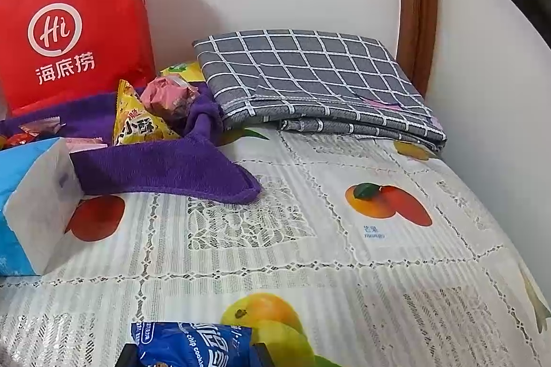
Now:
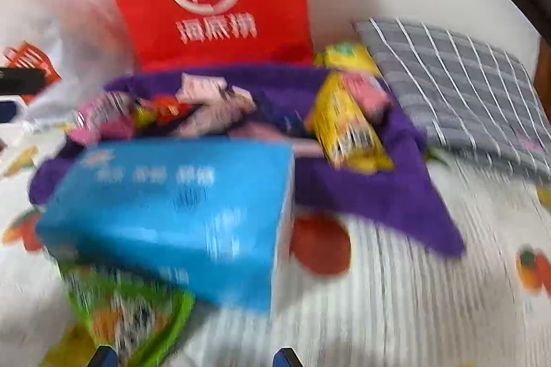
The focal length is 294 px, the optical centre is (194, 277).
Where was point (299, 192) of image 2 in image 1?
[82, 179]
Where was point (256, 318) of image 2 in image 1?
[29, 278]
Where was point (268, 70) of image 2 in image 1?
[106, 99]
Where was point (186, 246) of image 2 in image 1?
out of view
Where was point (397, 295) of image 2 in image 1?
[165, 243]
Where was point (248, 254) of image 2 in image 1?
out of view
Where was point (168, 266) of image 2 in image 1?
out of view
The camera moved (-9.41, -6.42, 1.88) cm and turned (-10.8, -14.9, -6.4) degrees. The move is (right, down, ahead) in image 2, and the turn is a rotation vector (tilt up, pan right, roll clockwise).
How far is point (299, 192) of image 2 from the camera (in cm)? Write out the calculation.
Match in image 1: (82, 179)
Lens distortion: too large to triangulate
Depth ≈ 18.6 cm
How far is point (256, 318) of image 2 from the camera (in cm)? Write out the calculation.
Match in image 1: (29, 278)
Lens distortion: too large to triangulate
Depth ≈ 16.6 cm
